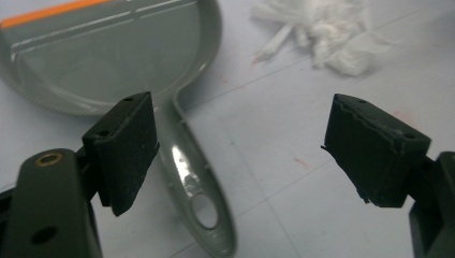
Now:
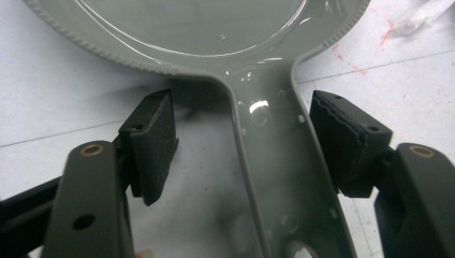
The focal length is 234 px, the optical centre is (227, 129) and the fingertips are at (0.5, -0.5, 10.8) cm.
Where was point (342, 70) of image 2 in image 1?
[228, 89]
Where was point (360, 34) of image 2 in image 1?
[236, 65]
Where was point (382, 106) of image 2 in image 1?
[258, 106]
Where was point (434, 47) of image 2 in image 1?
[287, 62]
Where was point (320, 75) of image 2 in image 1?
[213, 96]
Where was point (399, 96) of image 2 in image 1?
[268, 96]
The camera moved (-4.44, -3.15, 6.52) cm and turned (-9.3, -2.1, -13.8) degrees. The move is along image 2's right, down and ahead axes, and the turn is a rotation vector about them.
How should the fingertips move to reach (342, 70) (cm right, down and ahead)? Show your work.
In image 1: (228, 89)
Lens distortion: small
With the camera's turn undone = (228, 89) rotated by (9.3, 2.1, 13.8) degrees = (251, 51)
Shift in x = 251 - 342 = -91 px
Pixels from centre = 251 - 227 = 24 px
Depth = (focal length * move right - pixels from centre * move ahead) / shift = (234 * (-4.44) - 24 * 6.52) / (-91) = (-1038.96 - 156.48) / (-91) = -1195.44 / (-91) = 13.1 cm
Right of the camera = (x - centre x) * depth / focal length = (342 - 227) * 13.1 / 234 = 6.4 cm
Down from the camera = (y - centre y) * depth / focal length = (70 - 129) * 13.1 / 234 = -3.3 cm
From the fingertips = (right, down, depth) - fingertips = (6.4, -3.3, 13.1) - (0.5, -0.5, 10.8) = (5.9, -2.8, 2.3) cm
Between the fingers? no
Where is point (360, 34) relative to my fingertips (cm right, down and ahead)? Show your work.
In image 1: (236, 65)
Lens distortion: small
With the camera's turn undone = (236, 65) rotated by (9.3, 2.1, 13.8) degrees = (266, 27)
Shift in x = 266 - 360 = -94 px
Pixels from centre = 266 - 227 = 39 px
Depth = (focal length * move right - pixels from centre * move ahead) / shift = (234 * (-4.44) - 39 * 6.52) / (-94) = (-1038.96 - 254.28) / (-94) = -1293.24 / (-94) = 13.8 cm
Right of the camera = (x - centre x) * depth / focal length = (360 - 227) * 13.8 / 234 = 7.8 cm
Down from the camera = (y - centre y) * depth / focal length = (34 - 129) * 13.8 / 234 = -5.6 cm
From the fingertips = (right, down, depth) - fingertips = (7.8, -5.6, 13.8) - (0.5, -0.5, 10.8) = (7.3, -5.1, 3.0) cm
Between the fingers? no
